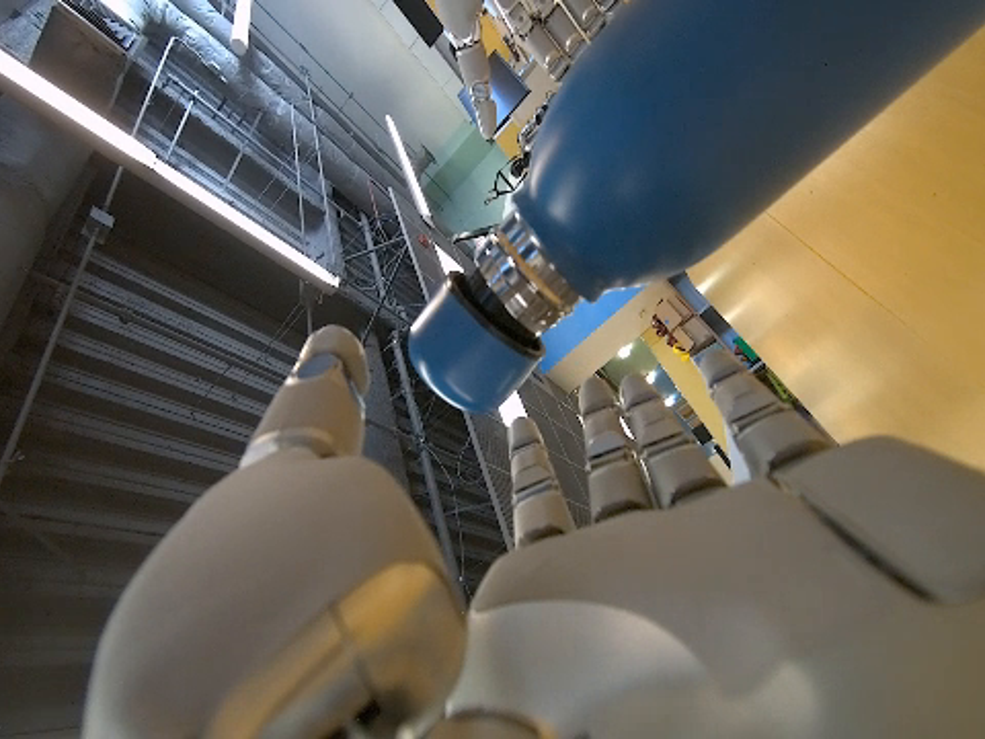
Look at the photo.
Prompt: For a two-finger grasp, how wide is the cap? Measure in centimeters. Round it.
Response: 4 cm

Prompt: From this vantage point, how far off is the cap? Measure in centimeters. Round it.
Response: 15 cm

